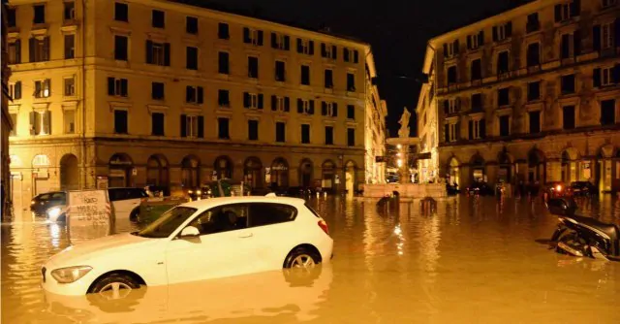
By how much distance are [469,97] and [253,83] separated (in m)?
24.2

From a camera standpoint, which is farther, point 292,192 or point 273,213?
point 292,192

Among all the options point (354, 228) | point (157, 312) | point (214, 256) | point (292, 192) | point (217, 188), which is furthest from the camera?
point (292, 192)

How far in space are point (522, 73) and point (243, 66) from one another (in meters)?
27.3

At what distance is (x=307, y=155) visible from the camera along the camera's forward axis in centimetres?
6069

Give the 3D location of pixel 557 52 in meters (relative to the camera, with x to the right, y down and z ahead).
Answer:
(22.73, -10.01, 54.12)

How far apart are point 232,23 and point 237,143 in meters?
11.3

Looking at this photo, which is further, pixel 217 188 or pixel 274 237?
pixel 217 188

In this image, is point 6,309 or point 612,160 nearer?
point 6,309

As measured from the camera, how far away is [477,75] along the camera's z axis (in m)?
63.6

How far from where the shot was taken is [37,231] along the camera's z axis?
21375 millimetres

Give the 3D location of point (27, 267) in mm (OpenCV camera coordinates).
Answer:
(-6173, 2298, 12883)

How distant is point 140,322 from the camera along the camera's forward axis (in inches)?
300

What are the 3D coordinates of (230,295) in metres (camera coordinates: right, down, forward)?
(-1.23, 2.05, 9.05)

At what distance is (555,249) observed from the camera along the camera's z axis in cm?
1395

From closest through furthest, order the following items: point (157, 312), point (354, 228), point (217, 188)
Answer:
1. point (157, 312)
2. point (354, 228)
3. point (217, 188)

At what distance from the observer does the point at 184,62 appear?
5262 cm

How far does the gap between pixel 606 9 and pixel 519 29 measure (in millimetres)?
9812

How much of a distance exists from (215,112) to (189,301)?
46576mm

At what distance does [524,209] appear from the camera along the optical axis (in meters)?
32.4

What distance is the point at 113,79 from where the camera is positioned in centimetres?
4841

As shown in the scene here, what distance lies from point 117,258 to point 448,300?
16.3ft

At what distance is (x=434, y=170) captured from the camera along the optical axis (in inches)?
2958
